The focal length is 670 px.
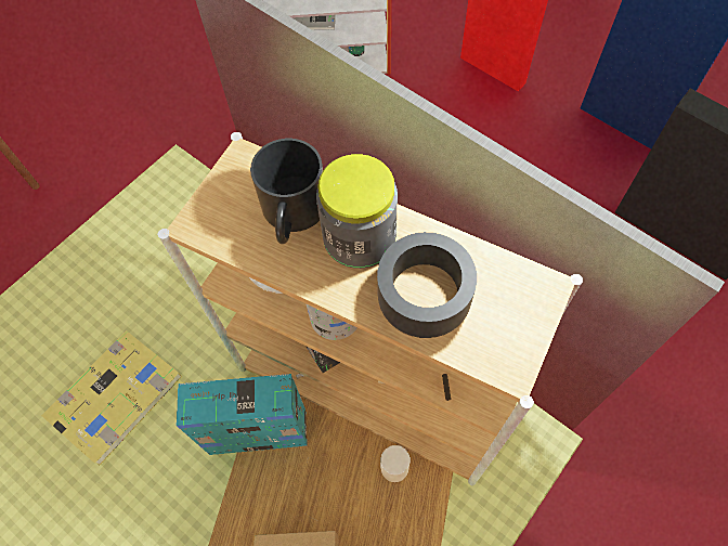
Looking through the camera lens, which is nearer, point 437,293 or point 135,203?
point 437,293

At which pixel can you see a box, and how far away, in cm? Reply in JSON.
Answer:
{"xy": [243, 414], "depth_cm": 100.6}

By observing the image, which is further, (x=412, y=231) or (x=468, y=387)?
(x=468, y=387)

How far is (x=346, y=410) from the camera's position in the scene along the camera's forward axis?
3.960 ft

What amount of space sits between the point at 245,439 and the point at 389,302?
0.518m

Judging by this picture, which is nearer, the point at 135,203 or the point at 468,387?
the point at 468,387

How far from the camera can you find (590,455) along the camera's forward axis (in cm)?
202.9

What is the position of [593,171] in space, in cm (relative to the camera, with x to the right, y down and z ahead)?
(86.7, -38.3, 249.7)

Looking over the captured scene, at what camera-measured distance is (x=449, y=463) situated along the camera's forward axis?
1159 mm

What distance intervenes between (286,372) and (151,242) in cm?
41.0

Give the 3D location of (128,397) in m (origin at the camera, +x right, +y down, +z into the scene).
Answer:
(-0.422, 0.223, 1.222)

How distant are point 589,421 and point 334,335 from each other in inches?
57.01

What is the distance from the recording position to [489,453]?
0.928m

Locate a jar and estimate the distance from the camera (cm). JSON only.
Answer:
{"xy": [358, 210], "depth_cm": 68.7}

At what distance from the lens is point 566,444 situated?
1.180 meters

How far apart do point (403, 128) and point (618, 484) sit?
1.405m

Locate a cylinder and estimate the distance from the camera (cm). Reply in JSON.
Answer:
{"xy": [394, 463], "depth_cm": 110.3}

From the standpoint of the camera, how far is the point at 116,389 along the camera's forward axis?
1229mm

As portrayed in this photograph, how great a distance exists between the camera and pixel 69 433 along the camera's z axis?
1.196m

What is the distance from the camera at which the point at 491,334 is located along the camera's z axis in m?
0.744
